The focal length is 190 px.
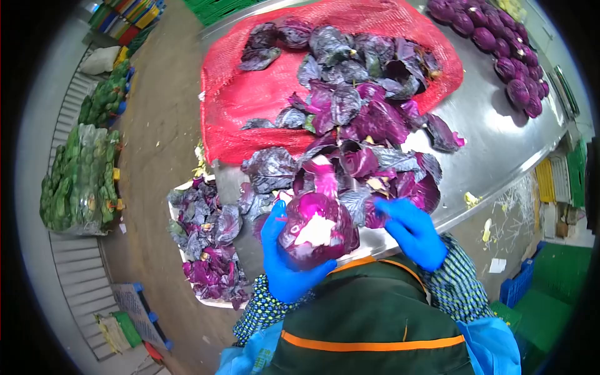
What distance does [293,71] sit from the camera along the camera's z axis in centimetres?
53.2

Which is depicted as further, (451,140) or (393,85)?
(393,85)

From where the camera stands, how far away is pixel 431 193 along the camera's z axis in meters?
0.418

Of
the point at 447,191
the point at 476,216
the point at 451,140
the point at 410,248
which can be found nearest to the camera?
the point at 410,248

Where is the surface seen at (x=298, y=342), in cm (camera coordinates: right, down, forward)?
(-1.0, 18.0, 16.4)

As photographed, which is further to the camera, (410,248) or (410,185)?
(410,185)

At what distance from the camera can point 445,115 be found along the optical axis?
458 mm

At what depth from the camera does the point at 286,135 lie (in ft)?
1.503

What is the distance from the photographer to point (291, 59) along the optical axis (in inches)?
21.17

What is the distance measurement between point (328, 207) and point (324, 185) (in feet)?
0.231

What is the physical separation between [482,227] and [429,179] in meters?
1.449

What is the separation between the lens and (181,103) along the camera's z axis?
156.0cm

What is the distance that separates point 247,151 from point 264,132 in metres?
0.067

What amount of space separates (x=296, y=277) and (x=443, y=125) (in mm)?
508

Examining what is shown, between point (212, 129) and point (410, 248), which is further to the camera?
point (212, 129)

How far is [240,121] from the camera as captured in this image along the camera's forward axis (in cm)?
53.9

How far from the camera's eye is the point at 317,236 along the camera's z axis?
210 mm

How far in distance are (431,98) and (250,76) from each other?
561 millimetres

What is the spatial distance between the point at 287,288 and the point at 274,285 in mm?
20

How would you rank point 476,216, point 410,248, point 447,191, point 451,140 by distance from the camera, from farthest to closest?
point 476,216
point 447,191
point 451,140
point 410,248

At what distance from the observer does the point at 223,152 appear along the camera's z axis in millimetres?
457

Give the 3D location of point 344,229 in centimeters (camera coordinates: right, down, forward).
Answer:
(4.5, 5.3, 22.3)

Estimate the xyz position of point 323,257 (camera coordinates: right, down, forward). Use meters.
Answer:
(0.019, 0.087, 0.220)
